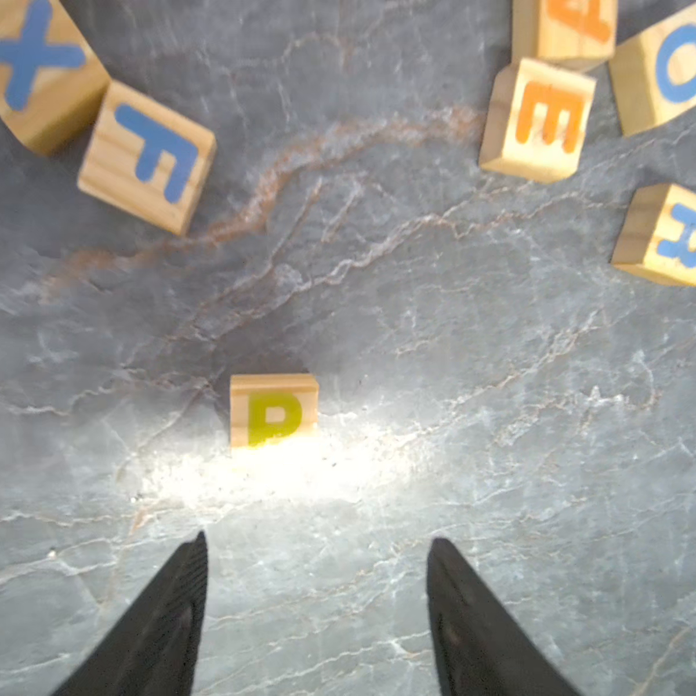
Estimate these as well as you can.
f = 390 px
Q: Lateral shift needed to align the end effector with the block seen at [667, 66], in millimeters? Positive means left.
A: -128
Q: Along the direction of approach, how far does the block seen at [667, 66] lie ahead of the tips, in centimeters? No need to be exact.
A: 10
